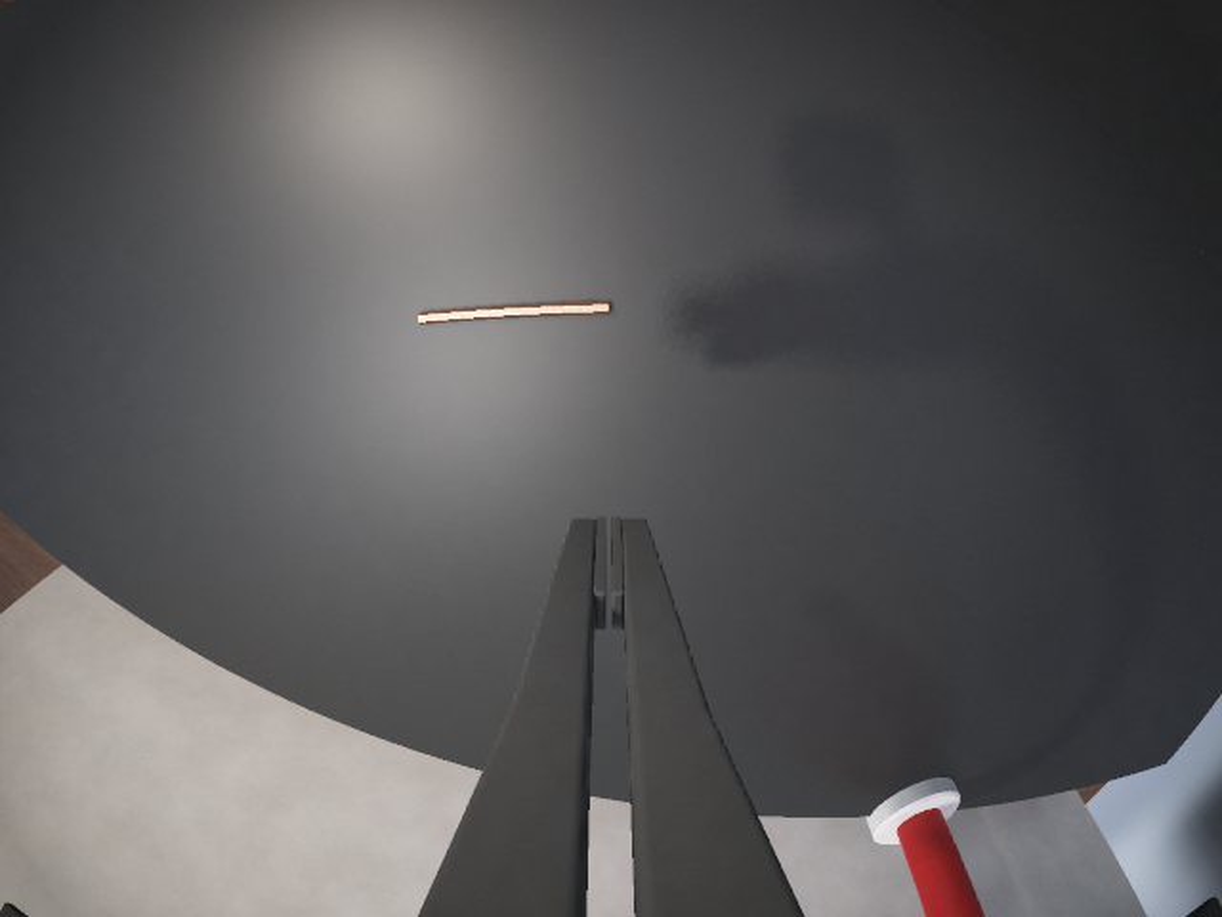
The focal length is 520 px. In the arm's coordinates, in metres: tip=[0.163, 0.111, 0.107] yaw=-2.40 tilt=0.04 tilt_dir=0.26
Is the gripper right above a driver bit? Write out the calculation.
Driver bit: at (514, 312)
Spot straight below the gripper: (617, 396)
Gap right in the picture ≈ -0.043 m
Gap up in the picture ≈ 0.038 m
Picture right, in the arm's axes = (cos(yaw), sin(yaw)) = (cos(-2.40), sin(-2.40)) = (-0.737, -0.675)
Picture up, in the arm's axes = (-sin(yaw), cos(yaw)) = (0.675, -0.737)
Move = gap right × picture right + gap up × picture up = -0.043 × (-0.737, -0.675) + 0.038 × (0.675, -0.737) = (0.057, 0.001) m
Target = tip + move = (0.163, 0.111) + (0.057, 0.001) = (0.220, 0.112) m
Length of the move = √(0.057² + 0.001²) = 0.057 m
Lined up (within 0.02 m)? 0.057 ≥ 0.02, so no
